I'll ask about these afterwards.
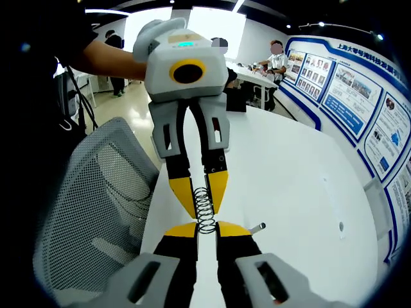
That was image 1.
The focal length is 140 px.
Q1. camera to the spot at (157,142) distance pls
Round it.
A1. 13 cm

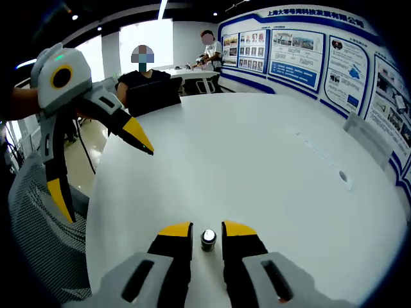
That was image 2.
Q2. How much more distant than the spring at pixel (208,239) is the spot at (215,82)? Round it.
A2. 210 cm

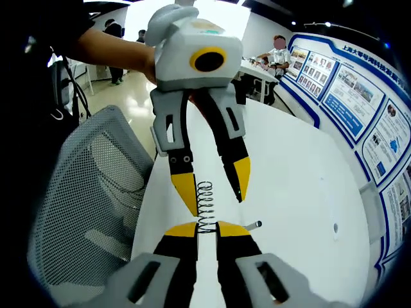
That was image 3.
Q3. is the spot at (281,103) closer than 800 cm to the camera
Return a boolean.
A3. true

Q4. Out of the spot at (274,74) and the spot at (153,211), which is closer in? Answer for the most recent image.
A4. the spot at (153,211)

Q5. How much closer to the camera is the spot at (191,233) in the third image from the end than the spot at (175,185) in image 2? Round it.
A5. 14 cm

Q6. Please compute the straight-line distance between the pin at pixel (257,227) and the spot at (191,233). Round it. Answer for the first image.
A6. 17 cm

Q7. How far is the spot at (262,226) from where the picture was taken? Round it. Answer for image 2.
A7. 17 cm

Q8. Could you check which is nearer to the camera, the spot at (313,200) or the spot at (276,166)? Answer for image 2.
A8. the spot at (313,200)

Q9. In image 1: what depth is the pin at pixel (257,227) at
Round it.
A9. 21 cm

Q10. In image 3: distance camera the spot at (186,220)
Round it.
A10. 23 cm

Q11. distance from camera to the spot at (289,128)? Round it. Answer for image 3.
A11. 58 cm

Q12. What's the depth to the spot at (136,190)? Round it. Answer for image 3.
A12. 26 cm

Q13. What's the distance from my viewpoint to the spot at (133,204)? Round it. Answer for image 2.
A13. 19 cm

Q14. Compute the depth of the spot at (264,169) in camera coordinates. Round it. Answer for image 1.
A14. 38 cm

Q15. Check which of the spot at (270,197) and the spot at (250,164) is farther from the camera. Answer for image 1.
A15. the spot at (250,164)

